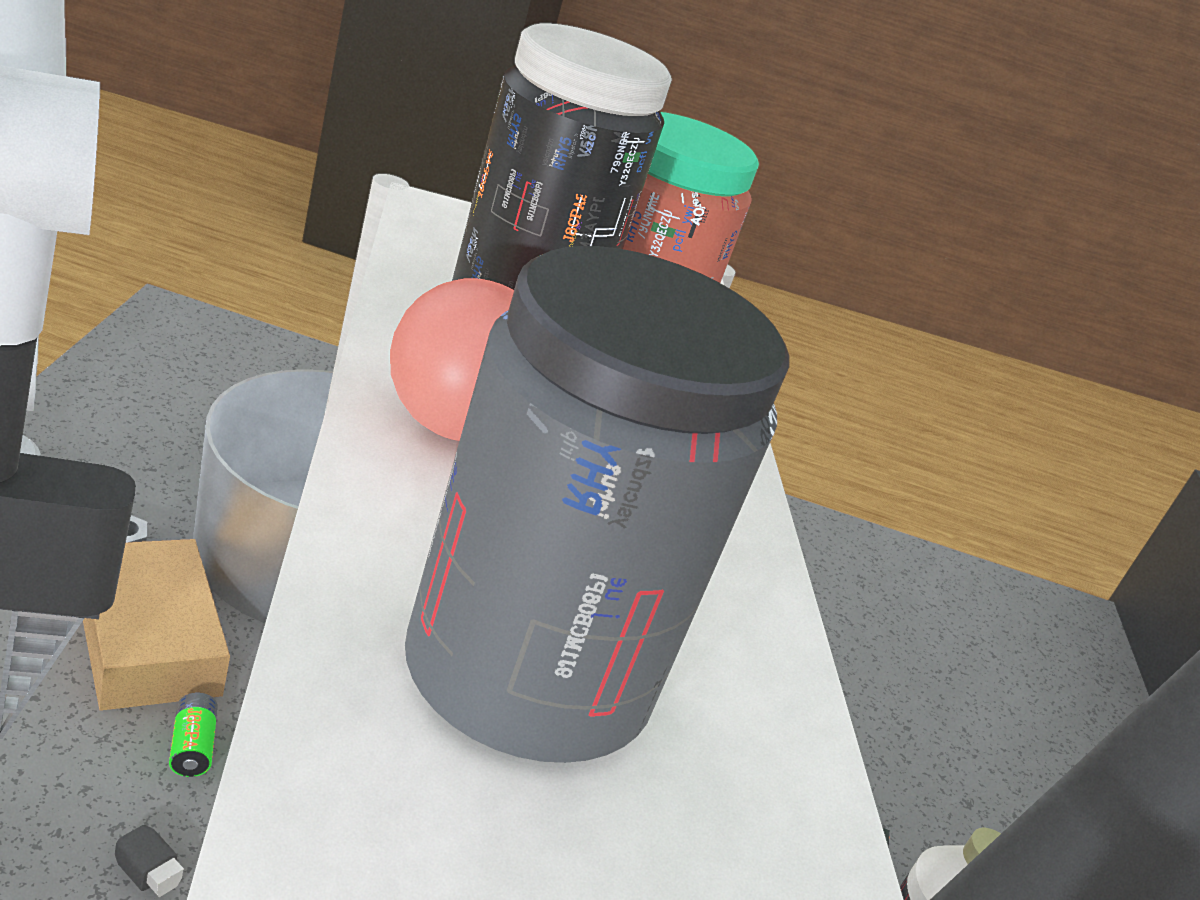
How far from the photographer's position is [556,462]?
1.009ft

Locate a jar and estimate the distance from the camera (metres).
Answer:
(563,150), 0.493 metres

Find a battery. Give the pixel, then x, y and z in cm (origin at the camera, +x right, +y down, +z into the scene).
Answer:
(193,735), at (-26.1, 18.3, 78.6)

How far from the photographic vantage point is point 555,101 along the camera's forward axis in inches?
19.24

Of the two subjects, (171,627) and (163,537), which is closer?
(171,627)

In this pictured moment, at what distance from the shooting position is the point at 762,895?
349 mm

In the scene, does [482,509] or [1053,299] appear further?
[1053,299]

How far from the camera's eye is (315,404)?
40.80 inches

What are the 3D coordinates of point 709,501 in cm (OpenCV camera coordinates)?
(2.8, 1.3, 31.7)

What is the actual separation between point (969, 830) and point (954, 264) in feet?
8.920

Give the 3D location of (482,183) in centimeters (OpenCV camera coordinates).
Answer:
(-5.0, -11.4, 52.4)

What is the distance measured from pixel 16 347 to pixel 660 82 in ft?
0.895

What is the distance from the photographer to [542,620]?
33.1 cm

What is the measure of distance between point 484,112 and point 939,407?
1.378 metres

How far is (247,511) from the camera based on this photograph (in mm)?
879

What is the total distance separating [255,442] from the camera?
102.4cm

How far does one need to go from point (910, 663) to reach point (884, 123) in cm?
242.8

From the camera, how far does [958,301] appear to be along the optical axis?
11.521 feet

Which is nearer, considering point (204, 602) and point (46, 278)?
point (46, 278)
